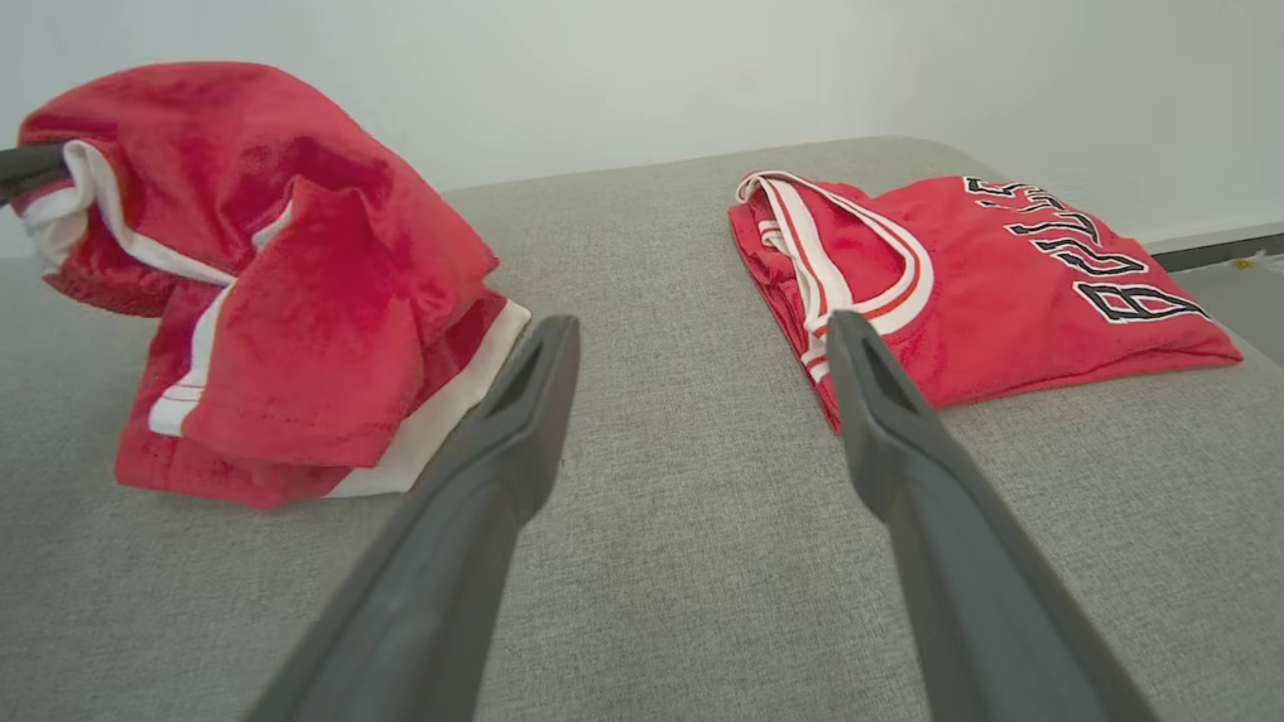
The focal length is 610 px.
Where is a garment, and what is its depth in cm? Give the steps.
Pixel: (237, 221)
Opposite edges: (197, 64), (359, 494)
Apparent size = √((359 − 197)² + (494 − 64)²) = 460 px
True size ≈ 17.1 cm
Distance = focal length × true size / apparent size = 610 × 17.1 / 460 = 22.7 cm
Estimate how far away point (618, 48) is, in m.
0.607
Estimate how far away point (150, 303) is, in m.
0.220
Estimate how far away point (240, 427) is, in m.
0.182
